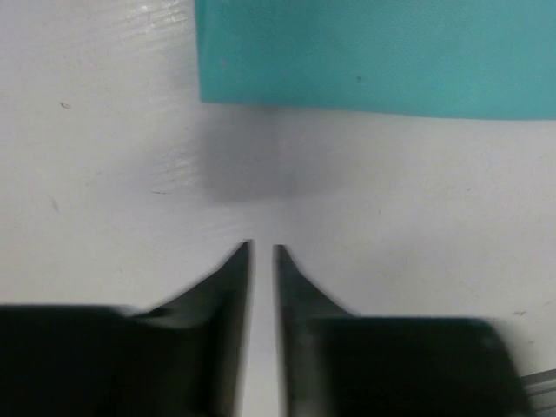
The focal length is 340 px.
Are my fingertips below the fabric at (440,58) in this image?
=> Yes.
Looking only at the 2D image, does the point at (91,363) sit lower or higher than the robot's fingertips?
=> In the 2D image, the point at (91,363) appears lower than the robot's fingertips.
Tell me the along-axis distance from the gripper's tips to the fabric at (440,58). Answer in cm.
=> The along-axis distance from the fingertips to the fabric works out to 7.4 centimetres.
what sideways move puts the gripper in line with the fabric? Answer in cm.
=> The horizontal offset in the image from the tool tip to the fabric is 8.1 centimetres right.
